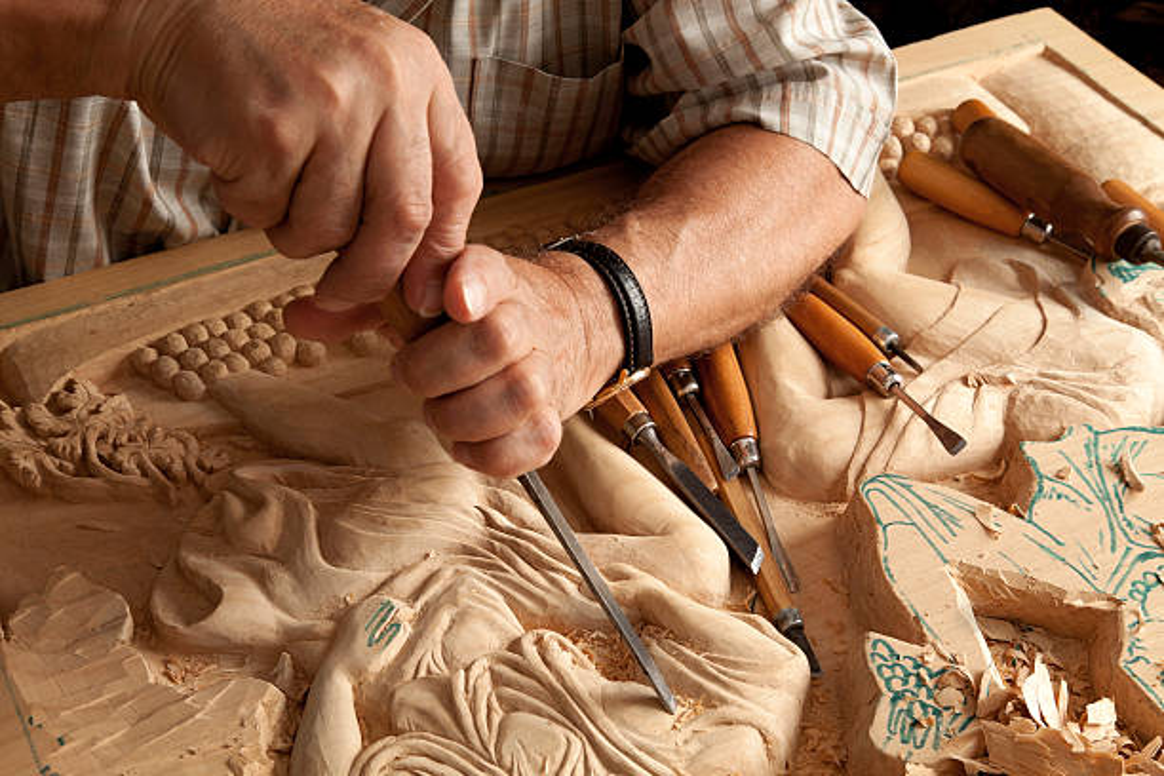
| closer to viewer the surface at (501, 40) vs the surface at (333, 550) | surface at (333, 550) |
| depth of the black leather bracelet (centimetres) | 84.1 |
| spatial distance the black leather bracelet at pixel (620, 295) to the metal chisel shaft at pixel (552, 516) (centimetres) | 13.6 |
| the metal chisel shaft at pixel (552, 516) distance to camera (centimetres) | 75.0 |
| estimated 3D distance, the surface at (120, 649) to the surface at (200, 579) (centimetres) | 4.4 |
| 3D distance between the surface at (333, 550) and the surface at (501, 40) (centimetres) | 31.2 |
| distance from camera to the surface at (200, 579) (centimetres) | 76.3 |
